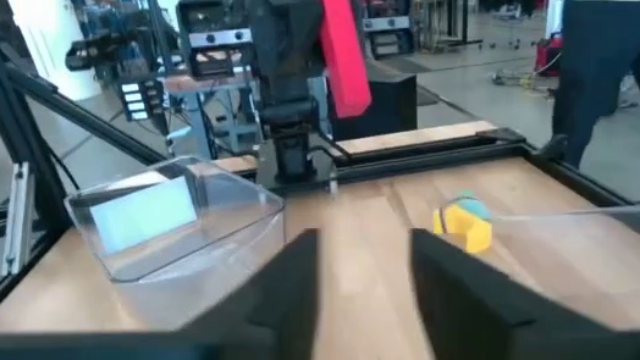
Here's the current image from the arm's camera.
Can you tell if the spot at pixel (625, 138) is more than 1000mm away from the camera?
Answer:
Yes.
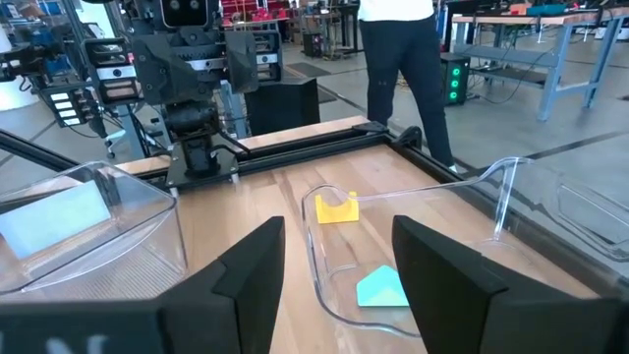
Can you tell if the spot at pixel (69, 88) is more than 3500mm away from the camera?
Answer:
No.
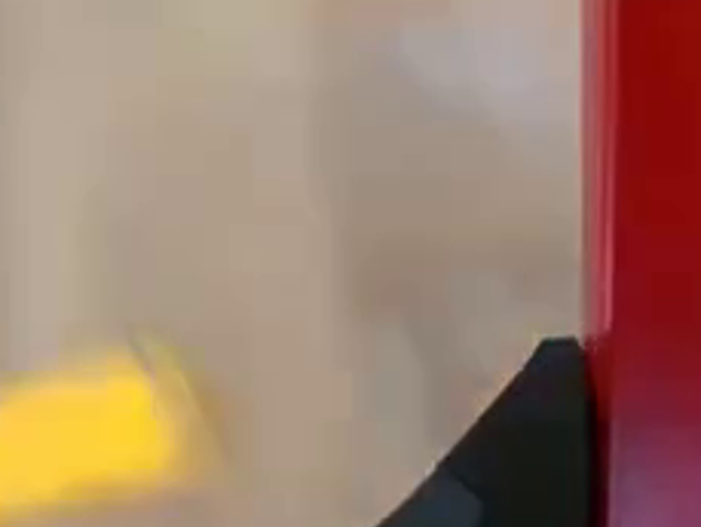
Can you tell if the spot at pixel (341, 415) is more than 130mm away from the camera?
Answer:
Yes.
